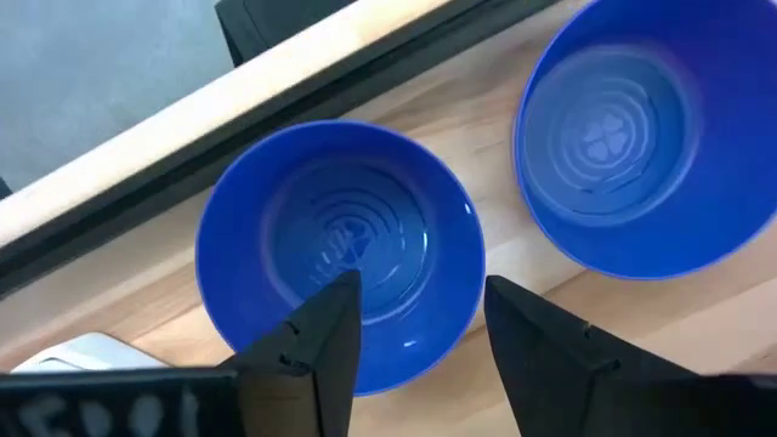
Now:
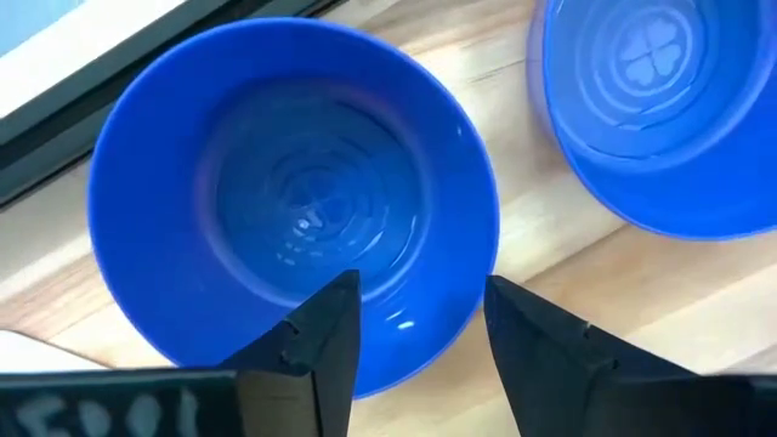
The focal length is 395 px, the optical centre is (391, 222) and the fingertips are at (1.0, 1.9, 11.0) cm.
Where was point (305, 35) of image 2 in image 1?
[347, 131]
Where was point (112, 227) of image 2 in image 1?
[206, 254]
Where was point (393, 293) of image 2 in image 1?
[406, 314]
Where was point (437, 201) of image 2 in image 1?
[439, 245]
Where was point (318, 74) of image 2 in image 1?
[358, 149]
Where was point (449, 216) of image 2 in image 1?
[448, 257]
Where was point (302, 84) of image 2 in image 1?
[345, 155]
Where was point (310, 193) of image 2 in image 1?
[344, 234]
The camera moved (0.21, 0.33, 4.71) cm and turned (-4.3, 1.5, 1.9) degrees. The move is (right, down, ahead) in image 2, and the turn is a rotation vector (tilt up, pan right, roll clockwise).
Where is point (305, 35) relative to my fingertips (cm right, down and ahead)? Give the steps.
Same point in image 1: (347, 131)
Lens distortion: small
With the camera's turn undone = (347, 131) rotated by (4.3, -1.5, -1.9) degrees = (332, 101)
Parallax in y = 101 − 35 = 66 px
Pixels from centre = 101 − 222 = -121 px
Depth = (focal length × move down − pixels from centre × move ahead) / parallax = (395 × 0.33 − (-121) × 4.71) / 66 = (130.35 − (-569.91)) / 66 = 700.26 / 66 = 10.6 cm
Right of the camera = (x − centre x) × depth / focal length = (305 − 391) × 10.6 / 395 = -2.3 cm
Down from the camera = (y − centre y) × depth / focal length = (35 − 222) × 10.6 / 395 = -5.0 cm
Offset = (right, down, depth) − fingertips = (-2.3, -5.0, 10.6) − (1.0, 1.9, 11.0) = (-3.3, -6.9, -0.4) cm
If I closed now, would that point be between the fingertips? no
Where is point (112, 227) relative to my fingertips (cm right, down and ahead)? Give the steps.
Same point in image 1: (206, 254)
Lens distortion: small
With the camera's turn undone = (206, 254) rotated by (4.3, -1.5, -1.9) degrees = (195, 231)
Parallax in x = 195 − 112 = 83 px
Pixels from centre = 195 − 391 = -196 px
Depth = (focal length × move right − pixels from centre × move ahead) / parallax = (395 × 0.21 − (-196) × 4.71) / 83 = (82.95 − (-923.16)) / 83 = 1006.11 / 83 = 12.1 cm
Right of the camera ≈ -8.7 cm
Down from the camera ≈ 0.1 cm
Offset = (right, down, depth) − fingertips = (-8.7, 0.1, 12.1) − (1.0, 1.9, 11.0) = (-9.7, -1.8, 1.1) cm
If I closed now, would that point be between the fingertips? no
